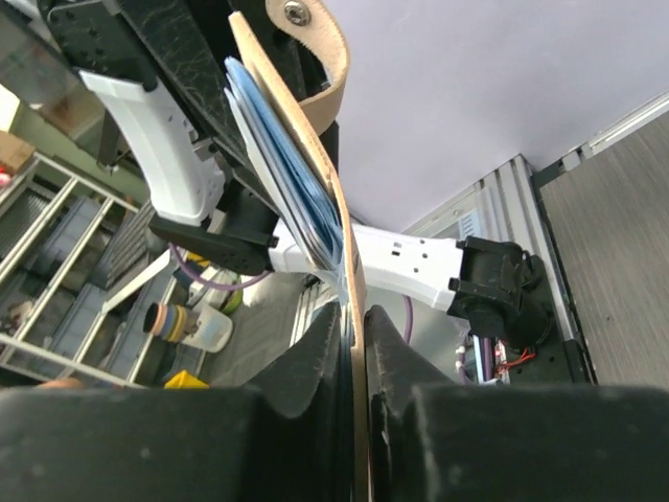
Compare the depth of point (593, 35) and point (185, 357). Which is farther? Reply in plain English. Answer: Point (185, 357) lies farther out.
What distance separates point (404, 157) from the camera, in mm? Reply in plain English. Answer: That's 739 millimetres.
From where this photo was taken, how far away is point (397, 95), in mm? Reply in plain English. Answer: It's roughly 660 millimetres from the lens.
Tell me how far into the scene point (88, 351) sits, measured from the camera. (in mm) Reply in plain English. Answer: That's 3486 millimetres.
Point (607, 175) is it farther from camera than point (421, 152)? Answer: no
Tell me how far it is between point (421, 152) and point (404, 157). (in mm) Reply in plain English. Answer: Estimated: 30 millimetres.
